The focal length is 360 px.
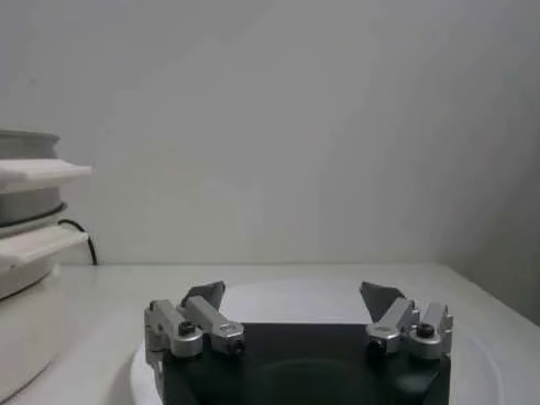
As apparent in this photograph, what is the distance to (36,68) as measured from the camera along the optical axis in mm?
616

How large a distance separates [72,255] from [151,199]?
182 millimetres

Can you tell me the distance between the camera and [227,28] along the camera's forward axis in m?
0.599

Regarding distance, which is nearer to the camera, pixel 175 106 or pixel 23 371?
pixel 23 371

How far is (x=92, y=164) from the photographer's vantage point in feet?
2.085

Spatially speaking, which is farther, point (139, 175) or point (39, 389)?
point (139, 175)

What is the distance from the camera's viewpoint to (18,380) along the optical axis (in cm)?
30.4

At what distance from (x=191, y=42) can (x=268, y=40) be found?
0.129 meters

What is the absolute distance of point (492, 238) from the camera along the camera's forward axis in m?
0.648

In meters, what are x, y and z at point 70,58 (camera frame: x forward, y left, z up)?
(0.613, 0.337, 0.243)

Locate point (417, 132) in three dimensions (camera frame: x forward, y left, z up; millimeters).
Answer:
(619, -256, 121)

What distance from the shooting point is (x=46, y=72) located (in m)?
0.616

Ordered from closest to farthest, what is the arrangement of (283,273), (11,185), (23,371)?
1. (11,185)
2. (23,371)
3. (283,273)

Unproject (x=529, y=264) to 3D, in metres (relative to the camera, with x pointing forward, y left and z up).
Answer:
(0.657, -0.484, -0.116)

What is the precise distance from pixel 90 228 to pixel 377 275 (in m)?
0.509

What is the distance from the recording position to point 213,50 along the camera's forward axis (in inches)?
23.82

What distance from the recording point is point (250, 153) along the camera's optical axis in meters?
0.628

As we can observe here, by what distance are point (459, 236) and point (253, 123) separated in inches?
16.64

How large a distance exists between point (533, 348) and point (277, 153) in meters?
0.439

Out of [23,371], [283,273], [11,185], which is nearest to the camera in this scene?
[11,185]

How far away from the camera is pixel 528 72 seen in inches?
23.72

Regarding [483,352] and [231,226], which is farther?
[231,226]

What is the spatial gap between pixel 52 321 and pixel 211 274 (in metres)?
0.277
